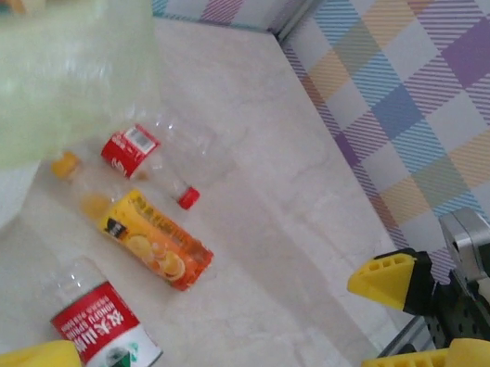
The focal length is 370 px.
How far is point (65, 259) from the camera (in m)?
0.393
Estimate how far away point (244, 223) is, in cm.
56.4
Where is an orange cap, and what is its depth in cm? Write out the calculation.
Location: (61, 167)
Endpoints: (55, 174), (74, 154)
Apparent size = sqrt((74 - 55)^2 + (174 - 154)^2) = 28 px
Physical size: about 3.0 cm
Distance from the camera = focal length * physical size / apparent size = 370 * 3.0 / 28 = 39.6 cm
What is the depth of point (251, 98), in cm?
71.2
